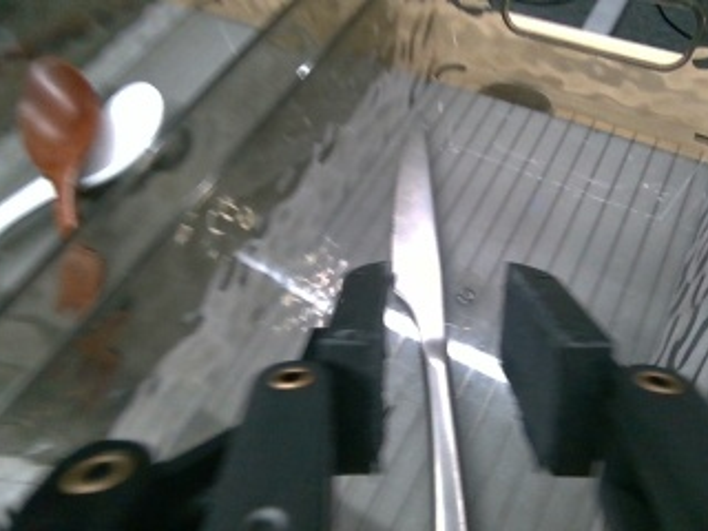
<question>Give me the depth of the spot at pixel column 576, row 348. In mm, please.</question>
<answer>About 69mm.</answer>
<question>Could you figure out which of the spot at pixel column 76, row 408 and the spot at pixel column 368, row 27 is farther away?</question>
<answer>The spot at pixel column 368, row 27.</answer>
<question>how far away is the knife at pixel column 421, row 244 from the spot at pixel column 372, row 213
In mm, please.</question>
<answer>About 31mm.</answer>
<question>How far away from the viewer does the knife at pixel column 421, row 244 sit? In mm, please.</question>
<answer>About 208mm.</answer>
